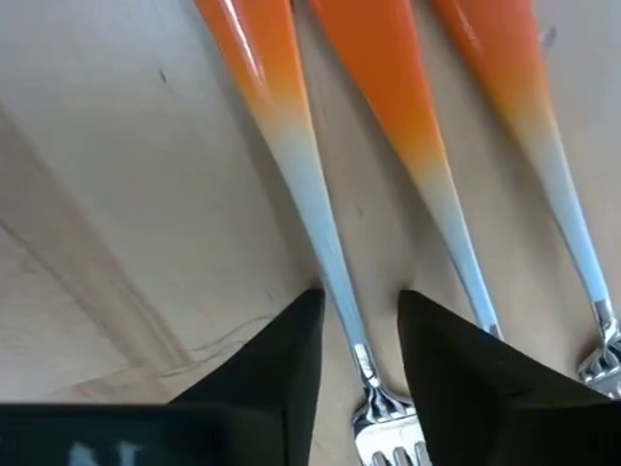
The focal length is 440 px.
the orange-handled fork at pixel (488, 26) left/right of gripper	right
